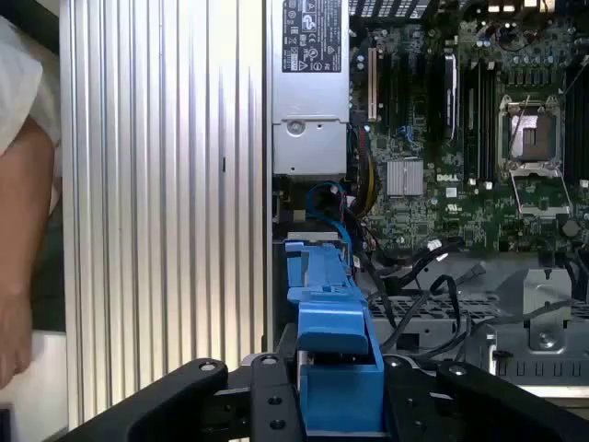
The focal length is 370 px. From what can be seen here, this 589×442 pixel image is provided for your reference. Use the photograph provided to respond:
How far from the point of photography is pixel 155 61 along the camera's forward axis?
48.0cm

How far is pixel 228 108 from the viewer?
481 millimetres

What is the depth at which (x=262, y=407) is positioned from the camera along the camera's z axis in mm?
89

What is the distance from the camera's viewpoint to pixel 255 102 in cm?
47.9

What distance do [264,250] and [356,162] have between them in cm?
18.9

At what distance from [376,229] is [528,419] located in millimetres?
373

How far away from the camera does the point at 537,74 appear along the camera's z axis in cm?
43.6

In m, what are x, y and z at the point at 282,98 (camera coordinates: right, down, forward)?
(-0.011, -0.107, 0.307)

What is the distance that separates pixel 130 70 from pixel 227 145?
0.167 metres

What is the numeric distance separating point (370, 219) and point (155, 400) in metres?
0.387

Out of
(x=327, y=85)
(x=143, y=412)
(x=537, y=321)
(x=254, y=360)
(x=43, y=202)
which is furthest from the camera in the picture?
(x=43, y=202)

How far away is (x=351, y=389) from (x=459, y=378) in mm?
32

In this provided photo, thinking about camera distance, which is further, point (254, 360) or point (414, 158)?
point (414, 158)

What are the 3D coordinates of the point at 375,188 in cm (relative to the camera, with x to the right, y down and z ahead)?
(8.4, -3.9, 37.8)

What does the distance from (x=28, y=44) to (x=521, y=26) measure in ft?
2.143

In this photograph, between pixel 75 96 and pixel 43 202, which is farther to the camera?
pixel 43 202

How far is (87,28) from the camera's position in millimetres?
483

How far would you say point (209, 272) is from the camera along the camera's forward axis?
1.605 feet

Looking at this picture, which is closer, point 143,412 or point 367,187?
point 143,412

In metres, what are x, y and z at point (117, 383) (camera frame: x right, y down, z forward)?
(-0.245, 0.218, 0.496)

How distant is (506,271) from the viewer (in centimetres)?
46.0

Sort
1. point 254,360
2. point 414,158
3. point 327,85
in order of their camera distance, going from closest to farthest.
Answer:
point 254,360
point 327,85
point 414,158

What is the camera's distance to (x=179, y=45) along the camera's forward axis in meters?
0.479
